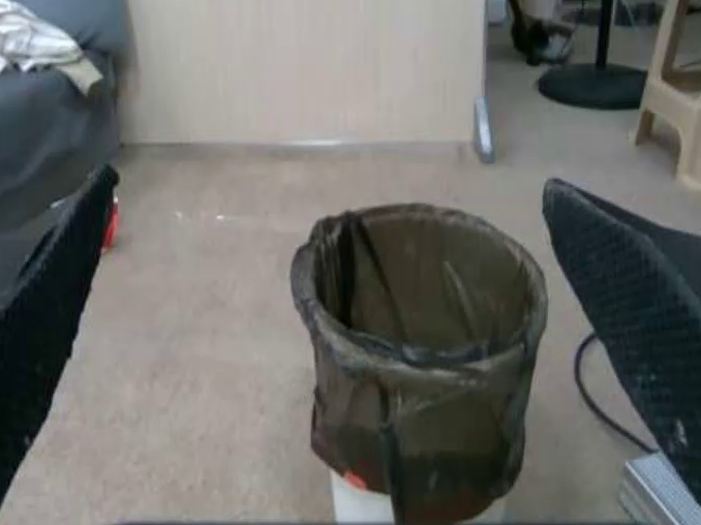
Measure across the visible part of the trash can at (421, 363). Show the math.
True span ≈ 19.5 cm
Edge pixels: (315, 363), (534, 363)
Span in the image = 534 - 315 = 219 px
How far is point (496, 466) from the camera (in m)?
0.457
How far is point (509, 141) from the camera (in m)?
1.550
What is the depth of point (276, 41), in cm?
157.5
